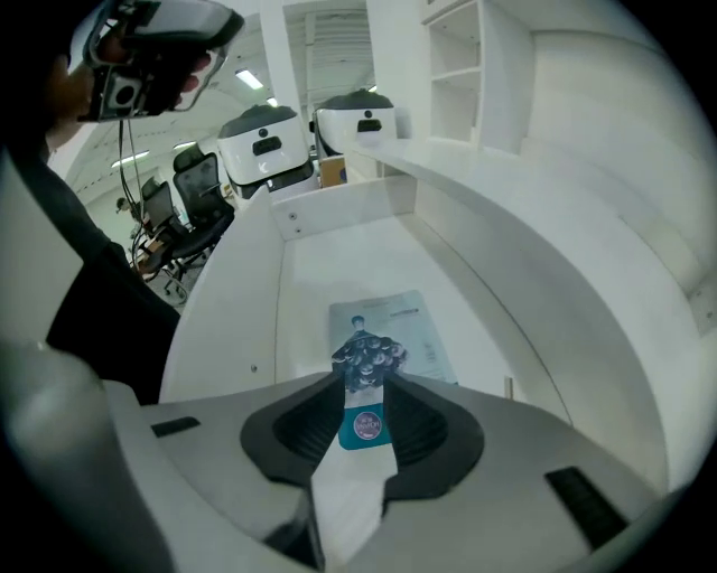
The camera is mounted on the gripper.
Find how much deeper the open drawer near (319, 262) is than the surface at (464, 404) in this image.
approximately 212 mm
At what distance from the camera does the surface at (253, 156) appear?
approximately 723 mm
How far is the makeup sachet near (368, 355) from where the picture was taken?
approximately 166 mm
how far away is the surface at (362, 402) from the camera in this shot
approximately 138 mm
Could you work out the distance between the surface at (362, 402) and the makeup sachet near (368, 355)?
approximately 46 mm
